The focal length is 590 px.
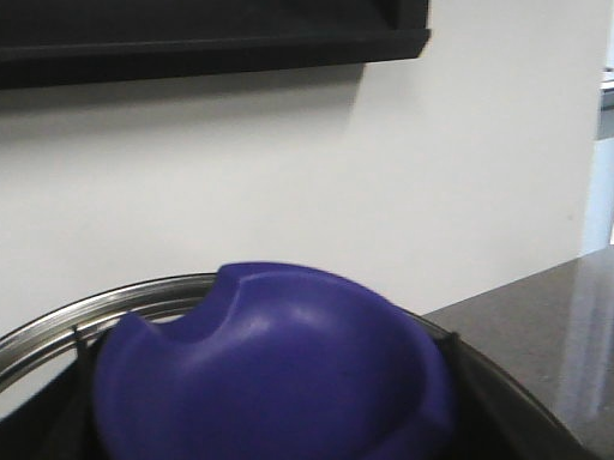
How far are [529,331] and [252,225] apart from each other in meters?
0.339

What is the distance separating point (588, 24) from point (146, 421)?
73.0 centimetres

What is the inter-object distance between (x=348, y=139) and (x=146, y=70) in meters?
0.232

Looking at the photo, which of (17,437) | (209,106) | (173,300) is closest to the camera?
(17,437)

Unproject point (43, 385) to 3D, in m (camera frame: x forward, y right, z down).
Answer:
(0.085, -0.038, 0.022)

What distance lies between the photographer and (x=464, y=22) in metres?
0.581

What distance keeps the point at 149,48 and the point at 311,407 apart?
297 mm

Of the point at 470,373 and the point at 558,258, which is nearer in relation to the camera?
the point at 470,373

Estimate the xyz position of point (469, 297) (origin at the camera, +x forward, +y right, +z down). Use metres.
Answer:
(0.721, 0.193, 0.080)

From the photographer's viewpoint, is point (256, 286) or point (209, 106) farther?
point (209, 106)

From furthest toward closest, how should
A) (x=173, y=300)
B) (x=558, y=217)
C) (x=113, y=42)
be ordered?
1. (x=558, y=217)
2. (x=113, y=42)
3. (x=173, y=300)

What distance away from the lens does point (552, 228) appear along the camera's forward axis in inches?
30.35

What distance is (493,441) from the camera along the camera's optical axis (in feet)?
0.315

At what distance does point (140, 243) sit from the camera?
463 mm

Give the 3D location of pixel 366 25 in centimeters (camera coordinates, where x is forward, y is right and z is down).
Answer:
(46.2, 4.7, -16.1)

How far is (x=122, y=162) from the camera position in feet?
1.423

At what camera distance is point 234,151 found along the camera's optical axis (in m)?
0.484

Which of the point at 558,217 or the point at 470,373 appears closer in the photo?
the point at 470,373

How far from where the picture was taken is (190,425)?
9.9 centimetres

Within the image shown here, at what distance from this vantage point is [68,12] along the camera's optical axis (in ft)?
1.100

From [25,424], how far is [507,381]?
7.1 centimetres

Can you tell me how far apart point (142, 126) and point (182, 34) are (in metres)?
0.088

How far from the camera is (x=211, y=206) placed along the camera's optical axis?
48.8 cm
